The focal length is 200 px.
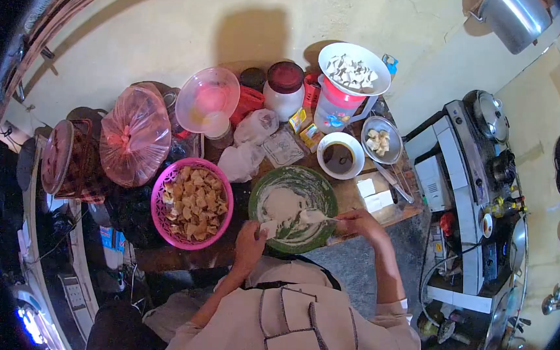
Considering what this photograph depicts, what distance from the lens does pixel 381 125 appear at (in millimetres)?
628

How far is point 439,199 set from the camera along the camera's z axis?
1195mm

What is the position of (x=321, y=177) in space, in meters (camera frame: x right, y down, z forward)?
(0.116, 0.008, 0.564)

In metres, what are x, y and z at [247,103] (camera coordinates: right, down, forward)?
(-0.099, -0.214, 0.578)

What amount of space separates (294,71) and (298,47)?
11.1 cm

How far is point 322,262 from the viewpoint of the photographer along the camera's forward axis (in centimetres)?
128.5

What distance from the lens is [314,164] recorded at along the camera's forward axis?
65.7 cm

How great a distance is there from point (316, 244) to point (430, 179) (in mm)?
1321

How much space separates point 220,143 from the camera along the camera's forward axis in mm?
649

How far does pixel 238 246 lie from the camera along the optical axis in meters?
0.414

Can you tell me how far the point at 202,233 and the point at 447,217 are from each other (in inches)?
65.09

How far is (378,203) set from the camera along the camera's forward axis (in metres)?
0.597

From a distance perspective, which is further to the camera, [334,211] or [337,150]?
[337,150]

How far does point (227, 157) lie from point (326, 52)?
0.407m

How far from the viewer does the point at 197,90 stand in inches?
22.30

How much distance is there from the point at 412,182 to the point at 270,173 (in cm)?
52.8

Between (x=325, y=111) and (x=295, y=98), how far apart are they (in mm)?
102

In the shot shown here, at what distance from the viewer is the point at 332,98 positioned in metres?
0.505

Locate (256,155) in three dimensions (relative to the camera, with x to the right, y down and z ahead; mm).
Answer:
(-70, -57, 590)
